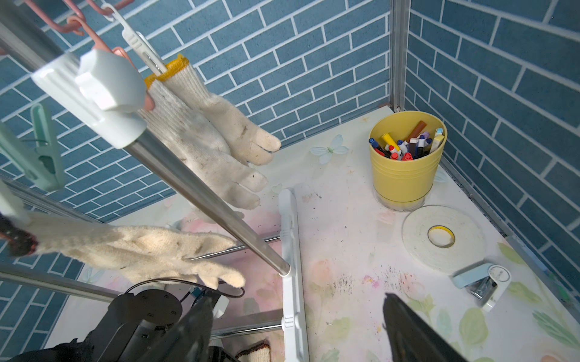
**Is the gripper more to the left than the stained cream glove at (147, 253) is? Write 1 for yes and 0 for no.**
0

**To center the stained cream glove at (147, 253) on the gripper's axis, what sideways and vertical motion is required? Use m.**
0.161 m left, 0.073 m down

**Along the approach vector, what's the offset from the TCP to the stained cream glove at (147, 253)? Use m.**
0.106 m

